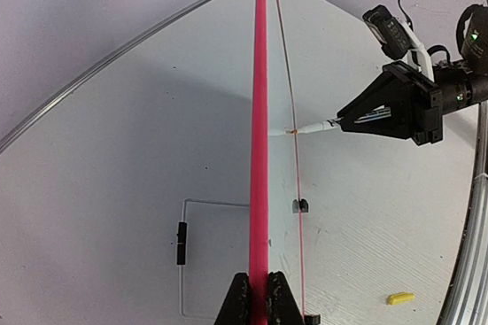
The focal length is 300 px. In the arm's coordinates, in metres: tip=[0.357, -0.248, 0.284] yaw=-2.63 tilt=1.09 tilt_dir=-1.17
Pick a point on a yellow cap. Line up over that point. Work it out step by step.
Yellow cap: at (397, 298)
Going straight down, the gripper lands at: (217, 309)
Gap right in the picture ~ 0.251 m
Gap up in the picture ~ 0.002 m
Picture right, in the arm's axes = (cos(yaw), sin(yaw)) = (cos(-2.63), sin(-2.63)) = (-0.872, -0.490)
Picture up, in the arm's axes = (-sin(yaw), cos(yaw)) = (0.490, -0.872)
Move = gap right * picture right + gap up * picture up = 0.251 * (-0.872, -0.490) + 0.002 * (0.490, -0.872) = (-0.218, -0.125) m
Target = tip + move = (0.357, -0.248) + (-0.218, -0.125) = (0.139, -0.373) m
Length of the move = sqrt((-0.218)**2 + (-0.125)**2) = 0.251 m
Lined up before moving (within 0.02 m)? 0.251 >= 0.02, so no
